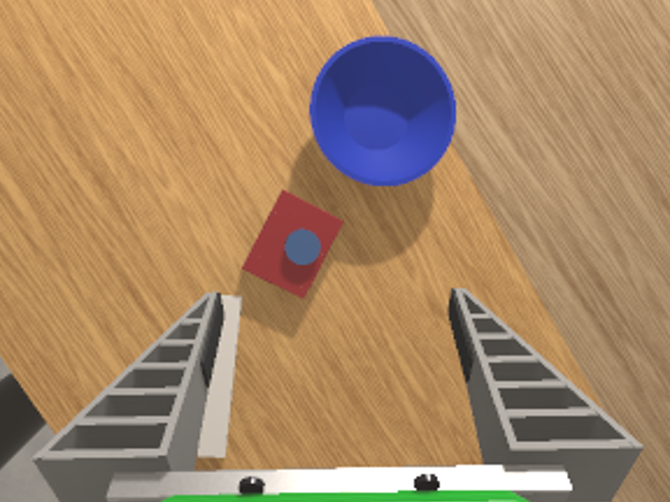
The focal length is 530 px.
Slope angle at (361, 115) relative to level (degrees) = 0
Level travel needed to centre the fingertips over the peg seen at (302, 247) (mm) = 7
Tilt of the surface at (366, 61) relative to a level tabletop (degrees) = 47
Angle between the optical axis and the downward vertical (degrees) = 9
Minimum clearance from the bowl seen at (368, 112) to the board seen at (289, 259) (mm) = 33
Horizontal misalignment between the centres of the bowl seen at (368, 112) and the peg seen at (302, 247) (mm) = 114
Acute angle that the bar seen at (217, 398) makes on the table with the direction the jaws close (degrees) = 83
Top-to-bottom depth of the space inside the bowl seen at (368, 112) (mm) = 27
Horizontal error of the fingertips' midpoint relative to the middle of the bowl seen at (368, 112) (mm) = 117
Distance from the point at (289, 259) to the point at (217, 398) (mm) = 116
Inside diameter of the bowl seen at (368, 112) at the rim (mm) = 100
